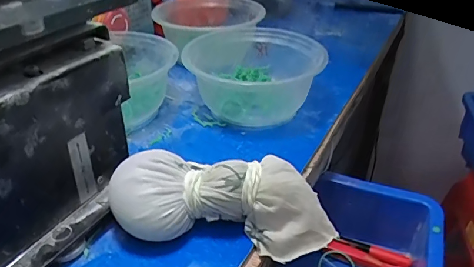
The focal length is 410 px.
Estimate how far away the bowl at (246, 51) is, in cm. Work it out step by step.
Endpoints: (181, 58), (328, 58)
Real size ≈ 15.1 cm
Size in pixels = 328 − 181 = 147 px
Distance from the camera = focal length × real size / size in pixels = 410 × 15.1 / 147 = 42.1 cm
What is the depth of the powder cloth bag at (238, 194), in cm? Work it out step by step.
Endpoints: (108, 191), (336, 229)
Real size ≈ 15.3 cm
Size in pixels = √((336 − 108)² + (229 − 191)²) = 231 px
Distance from the camera = focal length × real size / size in pixels = 410 × 15.3 / 231 = 27.2 cm
